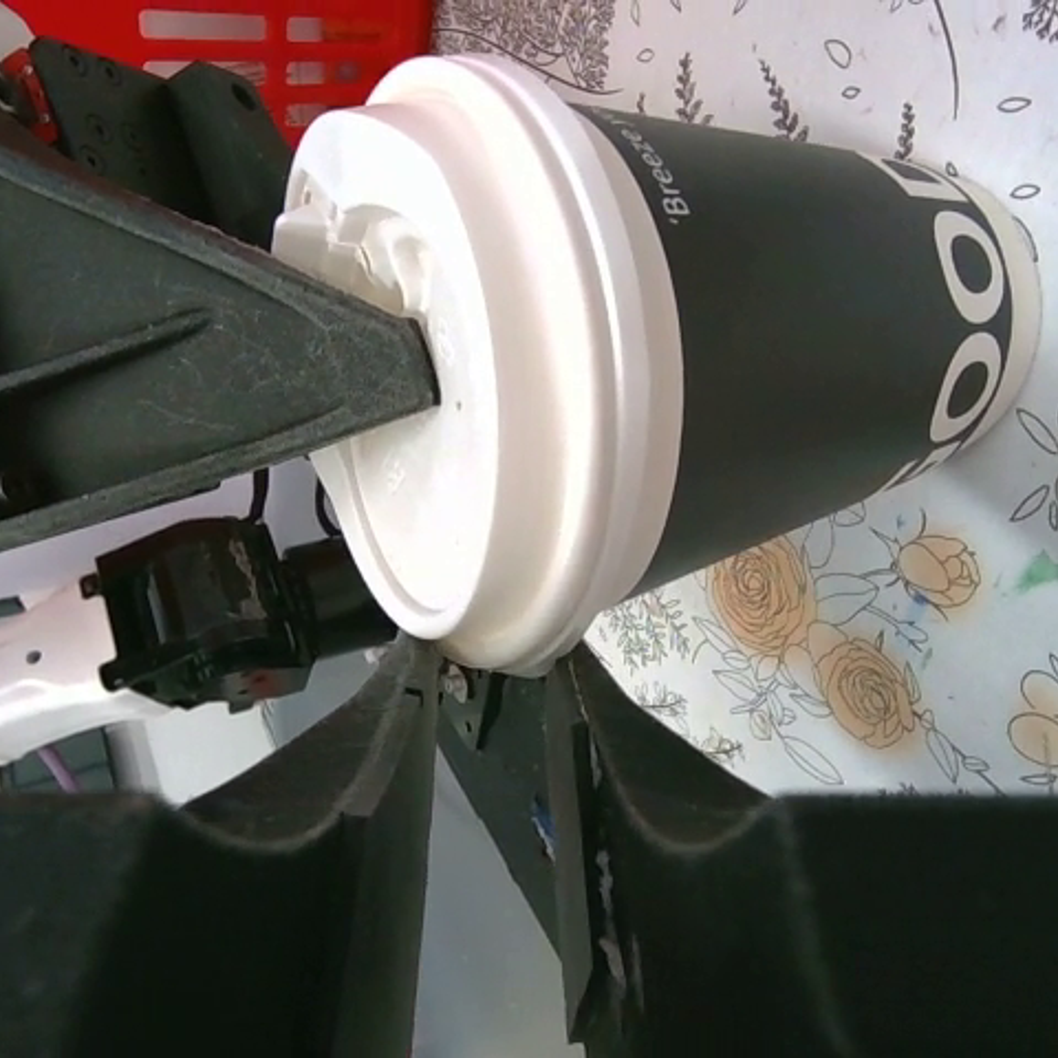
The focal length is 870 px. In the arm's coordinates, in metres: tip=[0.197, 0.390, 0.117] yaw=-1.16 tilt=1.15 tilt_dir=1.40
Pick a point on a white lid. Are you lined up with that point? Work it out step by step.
White lid: at (461, 199)
Where the gripper would land if lowered straight down: (897, 551)
Gap right in the picture ≈ 0.023 m (measured parallel to the ground, though from here the point appears left of the landing spot)
Gap up in the picture ≈ 0.072 m
Picture right, in the arm's axes = (cos(yaw), sin(yaw)) = (cos(-1.16), sin(-1.16)) = (0.399, -0.917)
Picture up, in the arm's axes = (-sin(yaw), cos(yaw)) = (0.917, 0.399)
Move = gap right · picture right + gap up · picture up = 0.023 · (0.399, -0.917) + 0.072 · (0.917, 0.399) = (0.075, 0.008) m
New position = tip + move = (0.197, 0.390) + (0.075, 0.008) = (0.272, 0.398) m
Length of the move = √(0.075² + 0.008²) = 0.075 m
Lined up (within 0.02 m)? 0.075 ≥ 0.02, so no
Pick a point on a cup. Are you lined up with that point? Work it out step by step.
Cup: at (710, 336)
Where the gripper would land if lowered straight down: (897, 551)
Gap right in the picture ≈ 0.031 m (measured parallel to the ground, though from here the point appears left of the landing spot)
Gap up in the picture ≈ 0.056 m
Picture right, in the arm's axes = (cos(yaw), sin(yaw)) = (cos(-1.16), sin(-1.16)) = (0.399, -0.917)
Picture up, in the arm's axes = (-sin(yaw), cos(yaw)) = (0.917, 0.399)
Move = gap right · picture right + gap up · picture up = 0.031 · (0.399, -0.917) + 0.056 · (0.917, 0.399) = (0.064, -0.006) m
New position = tip + move = (0.197, 0.390) + (0.064, -0.006) = (0.261, 0.384) m
Length of the move = √(0.064² + (-0.006)²) = 0.064 m
Lined up (within 0.02 m)? 0.064 ≥ 0.02, so no
